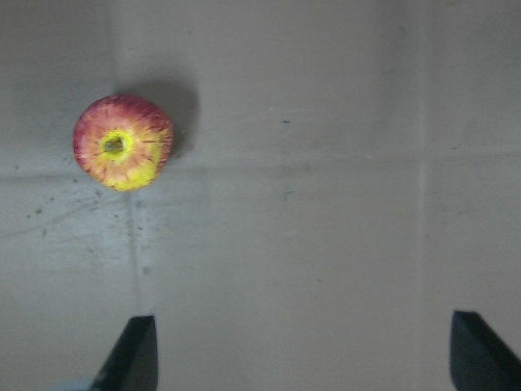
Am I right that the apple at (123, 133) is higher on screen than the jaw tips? yes
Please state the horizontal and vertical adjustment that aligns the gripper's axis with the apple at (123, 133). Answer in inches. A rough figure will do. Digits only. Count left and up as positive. 4, 2
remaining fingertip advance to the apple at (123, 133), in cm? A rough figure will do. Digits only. 17
